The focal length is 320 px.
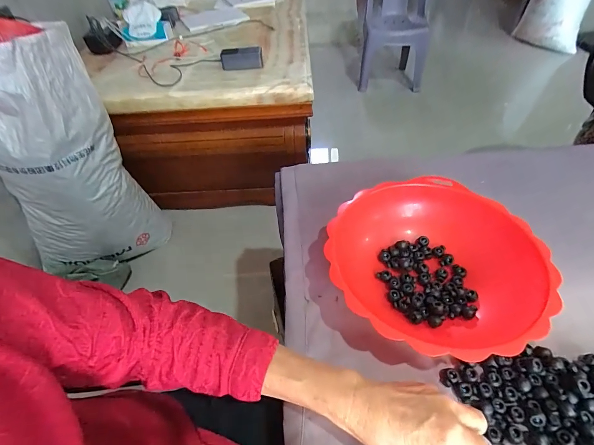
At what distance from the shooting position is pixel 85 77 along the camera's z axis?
0.853m

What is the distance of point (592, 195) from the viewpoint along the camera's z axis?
55.0 centimetres

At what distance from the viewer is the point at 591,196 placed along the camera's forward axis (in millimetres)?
551

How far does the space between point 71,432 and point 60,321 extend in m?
0.076

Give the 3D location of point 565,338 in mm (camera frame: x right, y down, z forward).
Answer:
(305, 132, 369)

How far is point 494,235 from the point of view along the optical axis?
41.0 cm

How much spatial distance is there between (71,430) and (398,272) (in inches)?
14.34

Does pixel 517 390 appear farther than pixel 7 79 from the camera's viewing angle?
No

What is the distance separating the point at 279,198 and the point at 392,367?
1.010 feet

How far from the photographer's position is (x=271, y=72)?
102.2cm

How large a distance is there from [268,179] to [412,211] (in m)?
0.851

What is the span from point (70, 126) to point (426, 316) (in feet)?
2.885

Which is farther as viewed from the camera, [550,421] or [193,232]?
[193,232]

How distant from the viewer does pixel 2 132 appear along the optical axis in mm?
724

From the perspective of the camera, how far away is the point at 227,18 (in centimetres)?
160.6

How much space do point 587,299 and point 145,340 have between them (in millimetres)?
504

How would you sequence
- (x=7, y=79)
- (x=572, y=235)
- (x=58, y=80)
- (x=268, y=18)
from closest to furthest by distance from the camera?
(x=572, y=235) → (x=7, y=79) → (x=58, y=80) → (x=268, y=18)

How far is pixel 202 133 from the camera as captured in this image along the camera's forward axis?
1.077m

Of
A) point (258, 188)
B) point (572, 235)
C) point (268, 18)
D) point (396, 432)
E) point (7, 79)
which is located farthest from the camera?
point (268, 18)

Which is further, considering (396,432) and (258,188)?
(258,188)

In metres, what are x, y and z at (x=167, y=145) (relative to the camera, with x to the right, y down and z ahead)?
(-0.443, -0.262, 1.106)

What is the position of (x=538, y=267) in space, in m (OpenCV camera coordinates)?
(0.269, 0.050, 0.361)

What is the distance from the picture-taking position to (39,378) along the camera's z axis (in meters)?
0.214
